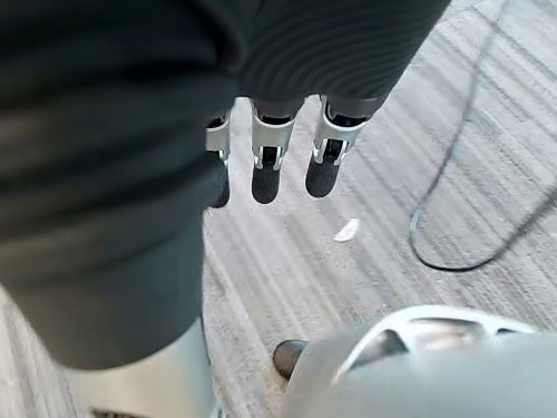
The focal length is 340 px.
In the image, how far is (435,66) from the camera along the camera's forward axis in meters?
0.733

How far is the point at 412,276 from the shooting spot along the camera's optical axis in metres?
0.577

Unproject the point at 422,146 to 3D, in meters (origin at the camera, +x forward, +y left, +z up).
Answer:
(0.668, -0.263, 0.113)

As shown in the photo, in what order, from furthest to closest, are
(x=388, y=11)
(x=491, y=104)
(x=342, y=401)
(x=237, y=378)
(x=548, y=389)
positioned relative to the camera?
(x=491, y=104) > (x=237, y=378) > (x=342, y=401) > (x=548, y=389) > (x=388, y=11)

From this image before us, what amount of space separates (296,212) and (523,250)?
1.188ft

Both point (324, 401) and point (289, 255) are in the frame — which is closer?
point (324, 401)

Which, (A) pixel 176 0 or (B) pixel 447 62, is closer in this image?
(A) pixel 176 0

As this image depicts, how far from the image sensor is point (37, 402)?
524mm

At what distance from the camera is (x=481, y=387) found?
0.382 feet

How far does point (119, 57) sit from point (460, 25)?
35.38 inches

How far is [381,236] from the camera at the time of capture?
607 millimetres

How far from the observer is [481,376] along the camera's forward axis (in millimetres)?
122

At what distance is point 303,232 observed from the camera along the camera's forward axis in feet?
2.035

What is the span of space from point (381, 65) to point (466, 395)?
0.108 metres

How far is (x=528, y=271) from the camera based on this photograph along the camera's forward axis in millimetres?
569

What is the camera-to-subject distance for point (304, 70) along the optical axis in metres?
0.074

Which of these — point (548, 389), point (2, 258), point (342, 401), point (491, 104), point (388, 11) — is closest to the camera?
point (2, 258)

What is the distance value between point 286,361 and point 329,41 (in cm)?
52.5

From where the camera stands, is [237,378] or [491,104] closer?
[237,378]

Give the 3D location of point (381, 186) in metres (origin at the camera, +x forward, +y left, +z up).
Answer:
(0.643, -0.184, 0.039)

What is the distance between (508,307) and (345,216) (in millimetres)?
276

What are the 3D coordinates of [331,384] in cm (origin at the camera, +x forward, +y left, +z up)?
(15.3, -2.4, -8.0)

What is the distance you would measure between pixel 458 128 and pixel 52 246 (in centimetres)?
74.4
